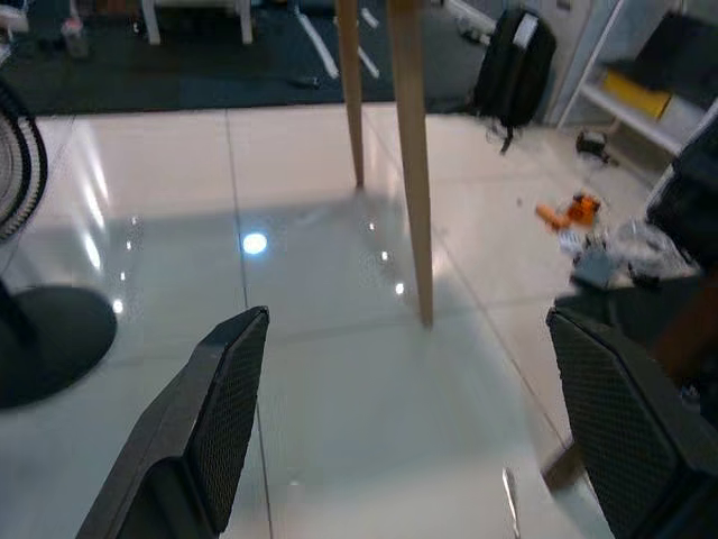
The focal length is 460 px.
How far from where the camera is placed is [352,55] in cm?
103.4

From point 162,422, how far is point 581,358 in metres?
0.081

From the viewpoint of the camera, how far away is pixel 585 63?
164.1 cm

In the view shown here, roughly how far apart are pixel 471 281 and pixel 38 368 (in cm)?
94.7

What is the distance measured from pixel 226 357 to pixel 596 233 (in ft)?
4.648

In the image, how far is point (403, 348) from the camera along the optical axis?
3.189 feet

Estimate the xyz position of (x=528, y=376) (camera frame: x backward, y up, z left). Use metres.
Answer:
(-0.931, -0.230, -0.347)

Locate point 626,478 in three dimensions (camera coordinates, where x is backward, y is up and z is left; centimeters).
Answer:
(-7.8, -3.7, -4.6)

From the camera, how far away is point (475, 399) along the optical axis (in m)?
0.890

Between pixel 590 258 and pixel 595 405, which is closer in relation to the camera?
pixel 595 405

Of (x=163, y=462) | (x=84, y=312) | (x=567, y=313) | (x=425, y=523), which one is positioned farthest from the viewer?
(x=84, y=312)

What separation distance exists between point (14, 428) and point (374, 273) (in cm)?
77.9

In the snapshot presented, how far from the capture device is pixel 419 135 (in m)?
0.759

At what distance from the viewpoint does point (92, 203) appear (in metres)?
1.235

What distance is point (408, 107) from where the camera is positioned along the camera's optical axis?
2.389 ft

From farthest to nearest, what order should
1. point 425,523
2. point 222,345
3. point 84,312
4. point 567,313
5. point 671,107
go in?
point 671,107 → point 84,312 → point 425,523 → point 567,313 → point 222,345

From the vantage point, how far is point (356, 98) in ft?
3.750

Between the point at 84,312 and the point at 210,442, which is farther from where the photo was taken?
the point at 84,312

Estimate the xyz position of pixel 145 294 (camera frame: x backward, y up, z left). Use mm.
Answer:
(-1027, -68, 488)

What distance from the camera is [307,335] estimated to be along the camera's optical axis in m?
0.985

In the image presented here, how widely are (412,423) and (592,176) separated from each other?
117.9 centimetres

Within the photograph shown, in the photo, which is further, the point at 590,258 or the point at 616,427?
the point at 590,258

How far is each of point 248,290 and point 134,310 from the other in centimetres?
24.9
